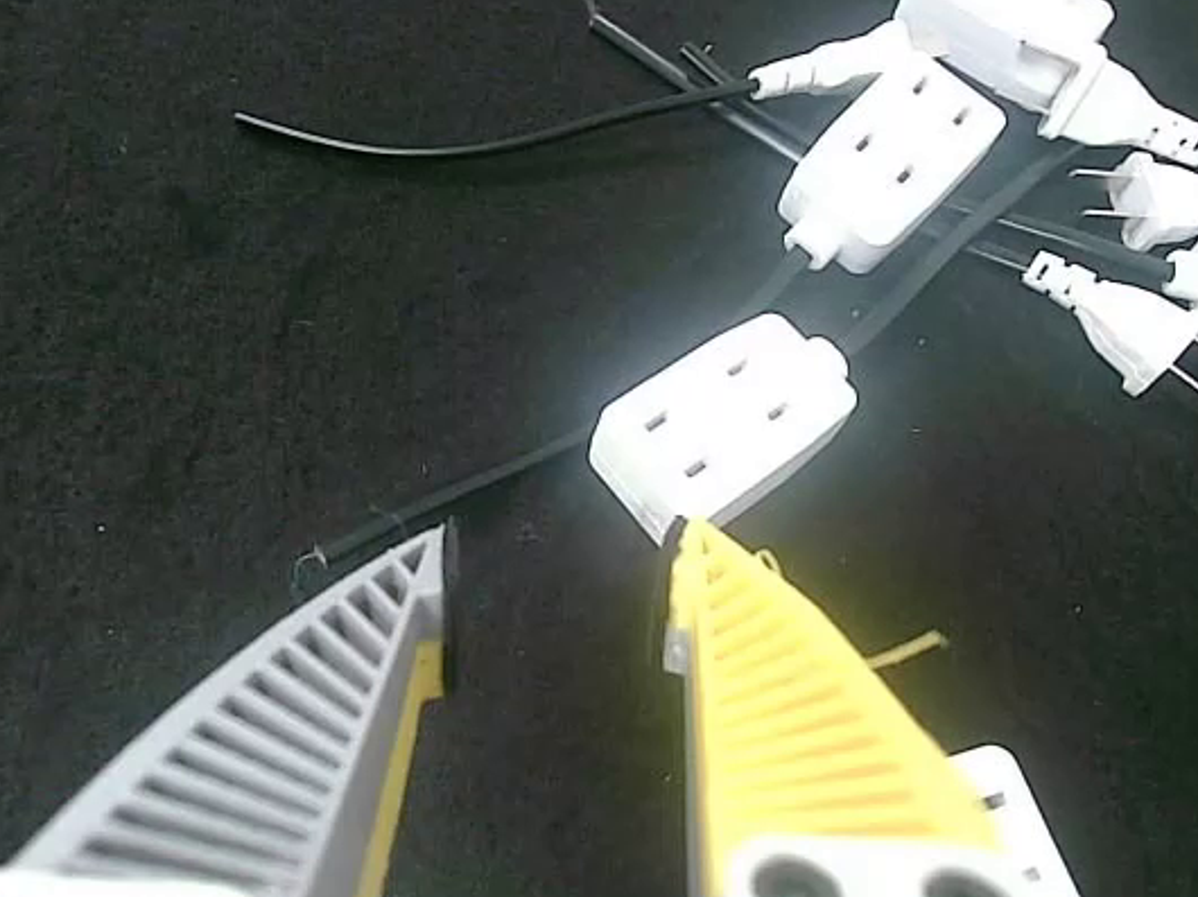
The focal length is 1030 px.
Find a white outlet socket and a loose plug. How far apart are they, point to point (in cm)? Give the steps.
White outlet socket: at (726, 419), depth: about 19.9 cm
Loose plug: at (1122, 321), depth: about 23.5 cm
Gap across the image: about 9.8 cm
Depth gap = 23.5 - 19.9 = 3.6 cm
Total distance = sqrt(gap across the image^2 + depth gap^2) = sqrt(9.8^2 + 3.6^2) = 10.4 cm
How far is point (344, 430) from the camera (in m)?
0.21
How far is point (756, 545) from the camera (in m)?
0.21
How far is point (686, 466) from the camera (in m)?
0.19
